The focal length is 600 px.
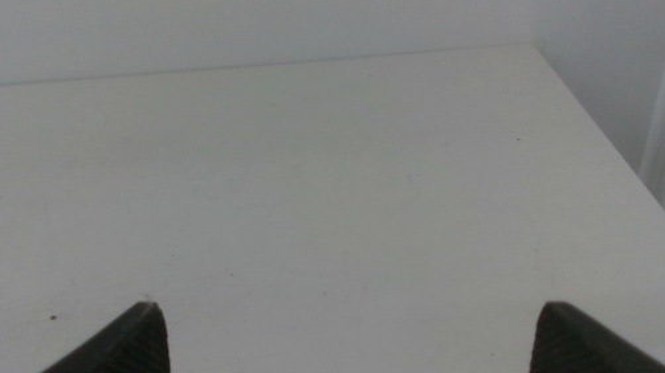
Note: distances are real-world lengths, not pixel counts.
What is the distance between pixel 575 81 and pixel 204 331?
0.503 m

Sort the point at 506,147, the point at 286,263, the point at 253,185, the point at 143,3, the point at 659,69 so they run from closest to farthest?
the point at 286,263 < the point at 253,185 < the point at 506,147 < the point at 143,3 < the point at 659,69

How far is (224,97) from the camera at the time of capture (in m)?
0.552

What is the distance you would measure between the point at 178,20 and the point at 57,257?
0.995 ft

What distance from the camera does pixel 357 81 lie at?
1.867 feet

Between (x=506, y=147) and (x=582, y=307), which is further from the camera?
(x=506, y=147)

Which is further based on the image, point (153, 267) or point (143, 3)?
point (143, 3)

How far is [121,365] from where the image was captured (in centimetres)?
9.3

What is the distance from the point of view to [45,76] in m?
0.622

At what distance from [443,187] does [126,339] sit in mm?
343

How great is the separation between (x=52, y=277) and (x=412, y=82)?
35.0cm

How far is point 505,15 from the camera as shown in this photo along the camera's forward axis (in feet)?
1.983

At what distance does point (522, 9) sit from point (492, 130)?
0.188m

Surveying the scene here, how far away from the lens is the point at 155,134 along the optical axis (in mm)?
495

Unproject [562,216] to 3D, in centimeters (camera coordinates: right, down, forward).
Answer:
(14.7, 1.9, 38.9)

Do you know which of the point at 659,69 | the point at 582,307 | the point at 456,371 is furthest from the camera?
the point at 659,69

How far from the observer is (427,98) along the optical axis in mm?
532

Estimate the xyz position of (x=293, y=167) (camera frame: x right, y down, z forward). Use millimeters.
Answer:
(-30, -15, 451)

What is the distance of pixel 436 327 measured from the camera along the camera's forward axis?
31.8cm

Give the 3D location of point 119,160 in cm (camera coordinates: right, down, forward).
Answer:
(-16.6, -2.0, 46.5)

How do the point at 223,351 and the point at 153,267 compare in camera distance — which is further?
the point at 153,267

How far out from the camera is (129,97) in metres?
0.556

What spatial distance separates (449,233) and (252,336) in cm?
14.2
